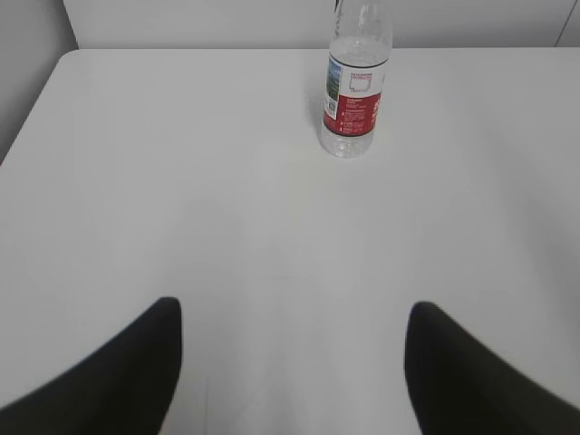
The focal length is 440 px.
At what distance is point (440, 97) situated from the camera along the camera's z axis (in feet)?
1.928

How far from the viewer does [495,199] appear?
45.5cm

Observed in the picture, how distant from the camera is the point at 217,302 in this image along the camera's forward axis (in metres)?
0.370

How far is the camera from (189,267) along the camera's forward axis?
1.294ft

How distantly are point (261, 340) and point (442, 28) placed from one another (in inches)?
23.23

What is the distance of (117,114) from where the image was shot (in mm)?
555

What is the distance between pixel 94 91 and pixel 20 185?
0.183 meters

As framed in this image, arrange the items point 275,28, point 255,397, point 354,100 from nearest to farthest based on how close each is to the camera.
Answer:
1. point 255,397
2. point 354,100
3. point 275,28

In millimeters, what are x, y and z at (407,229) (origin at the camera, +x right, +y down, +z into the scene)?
(112, 26, 427)

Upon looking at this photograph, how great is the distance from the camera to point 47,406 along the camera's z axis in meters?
0.069

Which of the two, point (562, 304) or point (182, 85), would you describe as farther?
point (182, 85)

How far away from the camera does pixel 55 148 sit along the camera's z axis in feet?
1.667

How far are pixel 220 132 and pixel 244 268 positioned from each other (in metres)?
0.202

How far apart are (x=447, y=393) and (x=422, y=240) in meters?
0.343

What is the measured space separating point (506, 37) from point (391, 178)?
0.419 metres

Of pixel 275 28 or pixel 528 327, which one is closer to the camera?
pixel 528 327

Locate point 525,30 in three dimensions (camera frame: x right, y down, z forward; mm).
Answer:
(375, -275, 718)

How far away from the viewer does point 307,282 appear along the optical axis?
15.16 inches

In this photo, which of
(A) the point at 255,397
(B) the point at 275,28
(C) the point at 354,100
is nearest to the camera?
(A) the point at 255,397

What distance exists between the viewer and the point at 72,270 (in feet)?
1.285

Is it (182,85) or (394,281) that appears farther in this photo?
(182,85)

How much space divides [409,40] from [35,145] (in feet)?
1.836

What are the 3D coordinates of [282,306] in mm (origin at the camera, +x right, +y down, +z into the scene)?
(-6, 86, 368)
